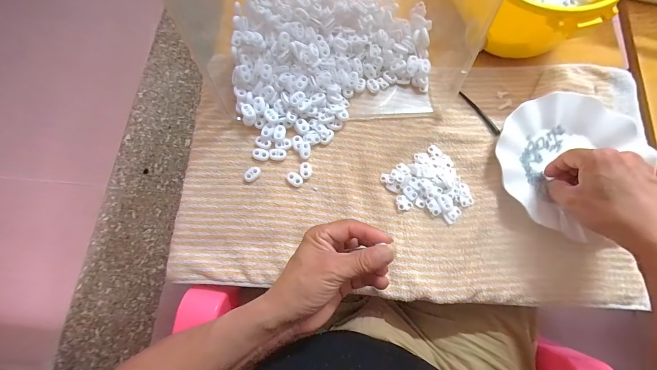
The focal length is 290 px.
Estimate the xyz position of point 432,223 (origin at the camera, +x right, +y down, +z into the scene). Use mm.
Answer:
(130, 48, 361)

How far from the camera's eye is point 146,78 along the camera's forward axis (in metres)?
1.070

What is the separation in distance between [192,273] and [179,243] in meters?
0.039

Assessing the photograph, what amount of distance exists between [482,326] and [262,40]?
48.2 cm

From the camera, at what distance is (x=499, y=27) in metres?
0.369

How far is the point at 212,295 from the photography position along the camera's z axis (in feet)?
1.142

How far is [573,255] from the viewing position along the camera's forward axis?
0.336m

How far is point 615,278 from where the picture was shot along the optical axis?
1.105 ft

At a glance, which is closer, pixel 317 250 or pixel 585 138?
pixel 317 250

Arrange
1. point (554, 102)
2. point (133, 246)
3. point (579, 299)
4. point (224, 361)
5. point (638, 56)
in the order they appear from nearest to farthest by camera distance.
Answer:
point (224, 361), point (579, 299), point (554, 102), point (638, 56), point (133, 246)

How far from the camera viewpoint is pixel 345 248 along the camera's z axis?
1.035ft

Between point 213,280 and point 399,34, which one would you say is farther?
point 399,34

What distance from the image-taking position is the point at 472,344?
0.372 m

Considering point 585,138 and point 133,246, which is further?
point 133,246

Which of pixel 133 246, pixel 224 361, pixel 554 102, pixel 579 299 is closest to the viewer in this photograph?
pixel 224 361

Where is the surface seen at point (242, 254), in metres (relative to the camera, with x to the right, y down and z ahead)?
(-0.105, 0.085, 0.352)

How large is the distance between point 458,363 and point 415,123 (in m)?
0.316

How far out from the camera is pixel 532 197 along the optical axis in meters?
0.356

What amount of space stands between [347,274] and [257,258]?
0.133 meters

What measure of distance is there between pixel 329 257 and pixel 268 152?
17.8 cm

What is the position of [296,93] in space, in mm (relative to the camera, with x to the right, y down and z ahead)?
(-42, -120, 385)

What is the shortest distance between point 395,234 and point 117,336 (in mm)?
853

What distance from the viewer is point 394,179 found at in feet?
1.213
